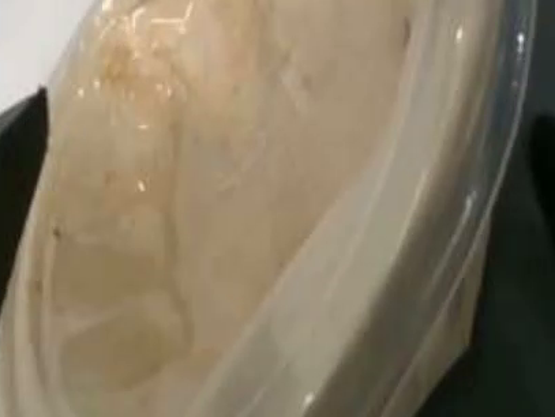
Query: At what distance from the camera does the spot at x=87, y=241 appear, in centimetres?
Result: 19.1cm or so.
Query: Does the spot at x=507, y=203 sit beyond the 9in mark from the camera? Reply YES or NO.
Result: NO.
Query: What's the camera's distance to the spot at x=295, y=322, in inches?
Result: It's 3.4in away.
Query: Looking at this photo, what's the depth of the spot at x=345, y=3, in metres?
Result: The depth is 0.175m.
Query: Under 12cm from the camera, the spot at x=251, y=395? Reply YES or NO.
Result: YES.
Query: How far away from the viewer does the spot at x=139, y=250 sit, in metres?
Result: It's about 0.195m away.
